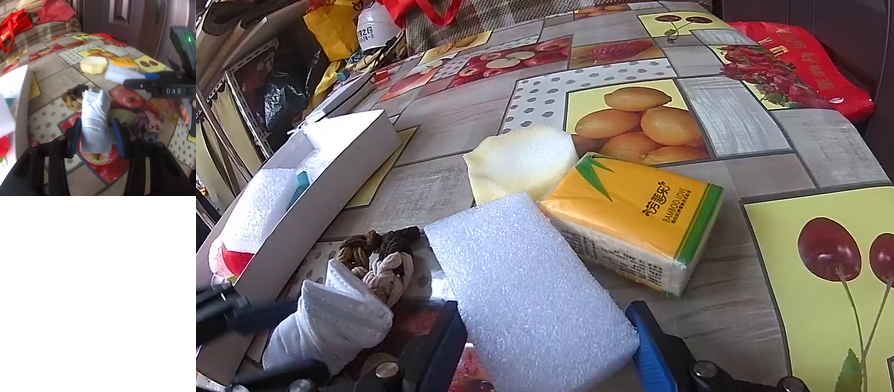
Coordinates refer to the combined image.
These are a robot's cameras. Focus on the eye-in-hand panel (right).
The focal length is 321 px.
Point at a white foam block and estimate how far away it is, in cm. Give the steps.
Pixel: (529, 293)
Opposite edges: (467, 330), (584, 265)
Apparent size = √((584 − 467)² + (330 − 265)²) = 134 px
Real size ≈ 4.7 cm
Distance from the camera = focal length × real size / apparent size = 321 × 4.7 / 134 = 11.3 cm
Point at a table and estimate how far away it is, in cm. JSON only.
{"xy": [731, 122], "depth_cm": 18.6}
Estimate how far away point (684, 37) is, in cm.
31.1
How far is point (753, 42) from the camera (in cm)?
27.2
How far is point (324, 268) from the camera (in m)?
0.197
